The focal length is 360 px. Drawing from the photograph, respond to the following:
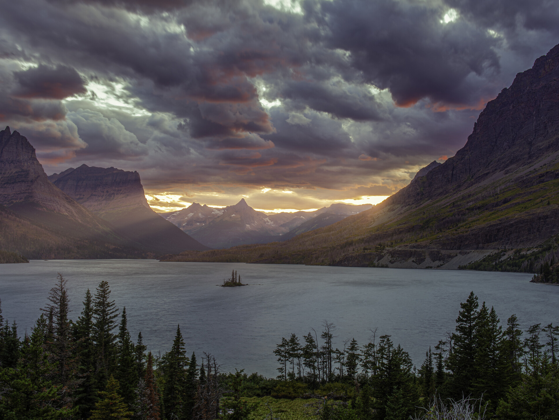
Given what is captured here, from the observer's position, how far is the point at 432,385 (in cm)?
4853

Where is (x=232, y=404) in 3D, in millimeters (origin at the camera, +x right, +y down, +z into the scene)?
(-3559, 14602, 27086)

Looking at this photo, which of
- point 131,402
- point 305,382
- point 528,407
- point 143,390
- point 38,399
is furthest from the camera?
point 305,382

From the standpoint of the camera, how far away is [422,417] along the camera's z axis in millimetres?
26060

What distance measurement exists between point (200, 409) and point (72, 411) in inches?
650

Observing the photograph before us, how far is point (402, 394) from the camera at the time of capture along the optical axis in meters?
33.9

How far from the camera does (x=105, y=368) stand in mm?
40436

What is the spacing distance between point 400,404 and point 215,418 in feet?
53.5

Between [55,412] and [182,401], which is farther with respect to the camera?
[182,401]

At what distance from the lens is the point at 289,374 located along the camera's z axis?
63.8 meters

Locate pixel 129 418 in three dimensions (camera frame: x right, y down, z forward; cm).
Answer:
(-1394, 1937, 3304)

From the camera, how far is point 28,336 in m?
70.8

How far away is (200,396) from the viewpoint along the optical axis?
3689 cm

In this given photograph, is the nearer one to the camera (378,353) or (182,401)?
(182,401)

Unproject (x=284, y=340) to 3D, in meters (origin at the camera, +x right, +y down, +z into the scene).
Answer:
(0.83, 25.02, 69.72)

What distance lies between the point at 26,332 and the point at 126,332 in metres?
35.7

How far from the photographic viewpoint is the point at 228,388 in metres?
45.0

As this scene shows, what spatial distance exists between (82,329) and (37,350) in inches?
1205

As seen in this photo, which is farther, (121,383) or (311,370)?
(311,370)

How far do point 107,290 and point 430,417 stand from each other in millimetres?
54693

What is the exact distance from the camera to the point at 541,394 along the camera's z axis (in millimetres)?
26109

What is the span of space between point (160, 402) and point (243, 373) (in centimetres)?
2403

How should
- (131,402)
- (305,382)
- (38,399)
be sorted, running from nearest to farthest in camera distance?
(38,399) < (131,402) < (305,382)
